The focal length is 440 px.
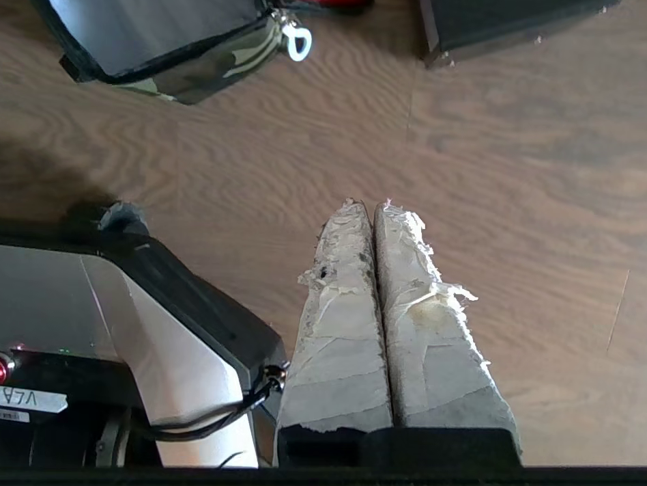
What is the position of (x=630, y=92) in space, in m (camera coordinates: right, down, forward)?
(0.370, -0.181, 0.517)

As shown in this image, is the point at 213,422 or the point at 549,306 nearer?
the point at 213,422

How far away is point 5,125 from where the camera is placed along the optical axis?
0.608 m

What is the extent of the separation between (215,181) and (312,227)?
14.4cm

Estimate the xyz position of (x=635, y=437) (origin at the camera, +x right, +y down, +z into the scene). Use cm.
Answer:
(45.7, 28.5, 62.7)

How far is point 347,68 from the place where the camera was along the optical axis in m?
0.544

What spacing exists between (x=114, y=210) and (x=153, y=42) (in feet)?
0.721

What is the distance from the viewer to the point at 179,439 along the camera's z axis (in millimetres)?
397

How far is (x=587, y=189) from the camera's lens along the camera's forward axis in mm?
546

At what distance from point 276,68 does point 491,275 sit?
1.275 ft

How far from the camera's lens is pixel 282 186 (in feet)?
1.924

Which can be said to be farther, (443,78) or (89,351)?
(443,78)

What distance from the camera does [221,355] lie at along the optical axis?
39.9cm

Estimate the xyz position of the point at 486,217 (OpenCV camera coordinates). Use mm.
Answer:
(212, -33, 568)

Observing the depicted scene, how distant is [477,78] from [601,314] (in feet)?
1.170

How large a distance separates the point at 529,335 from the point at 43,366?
22.66 inches

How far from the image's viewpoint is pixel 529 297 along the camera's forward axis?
587 millimetres

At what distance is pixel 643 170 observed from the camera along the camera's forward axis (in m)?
0.535

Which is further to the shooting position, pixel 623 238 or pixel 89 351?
pixel 623 238

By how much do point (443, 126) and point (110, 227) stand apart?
422mm

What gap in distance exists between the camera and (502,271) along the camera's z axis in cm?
58.2
